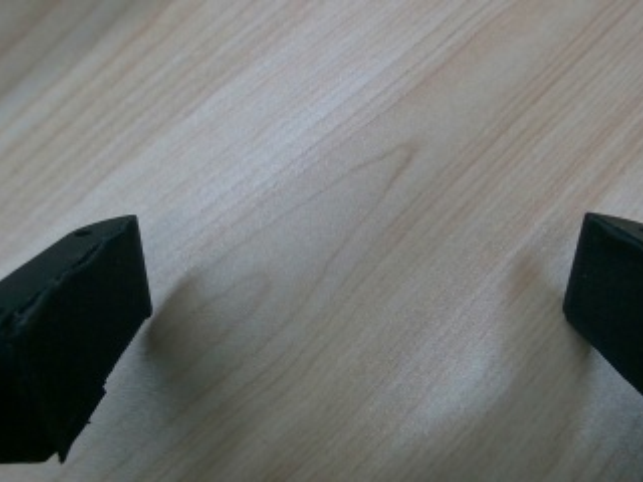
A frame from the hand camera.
Estimate the distance from the camera to the surface at (533, 229).
Options: 4 inches | 6 inches | 10 inches | 14 inches
4 inches
Please tell me the depth of the surface at (547, 280) as seen from the camera.
Options: 15 inches | 8 inches | 4 inches
4 inches
Please tell me the depth of the surface at (183, 215) as seen from the camera.
Options: 9 inches | 4 inches
4 inches
Tell me the distance from the viewpoint to the surface at (143, 139).
Options: 3 inches | 5 inches | 7 inches
5 inches
